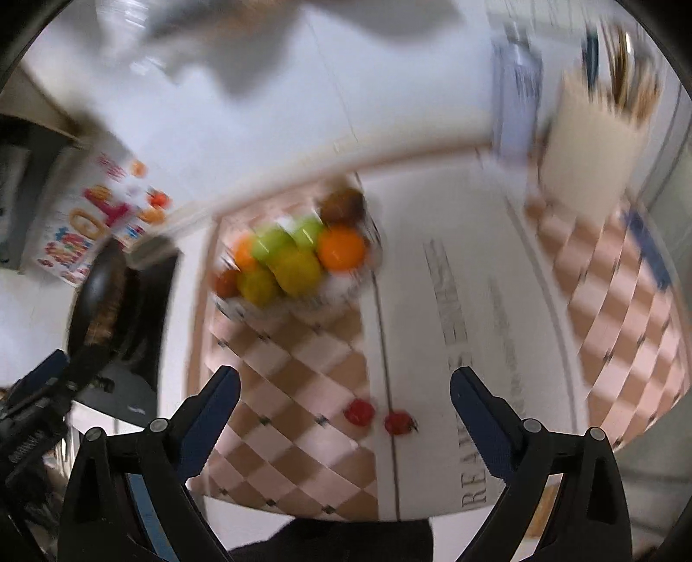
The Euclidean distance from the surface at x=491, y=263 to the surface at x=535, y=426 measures 29.2 cm.
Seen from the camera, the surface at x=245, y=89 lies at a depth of 29.7 cm.
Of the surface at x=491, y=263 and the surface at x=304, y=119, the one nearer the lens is the surface at x=491, y=263.
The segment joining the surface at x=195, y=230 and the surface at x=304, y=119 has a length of 35.3 cm.
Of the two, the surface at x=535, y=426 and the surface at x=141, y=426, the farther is the surface at x=141, y=426.
